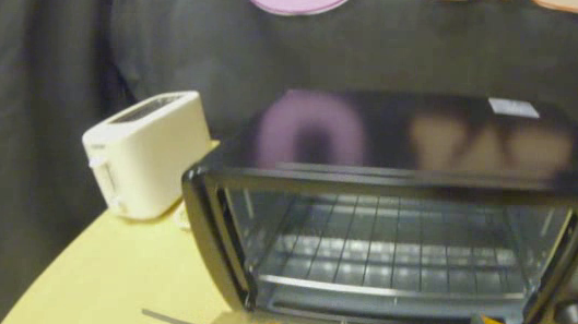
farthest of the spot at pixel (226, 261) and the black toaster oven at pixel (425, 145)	the spot at pixel (226, 261)
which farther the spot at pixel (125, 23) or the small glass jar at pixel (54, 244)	no small glass jar visible
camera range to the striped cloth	not found
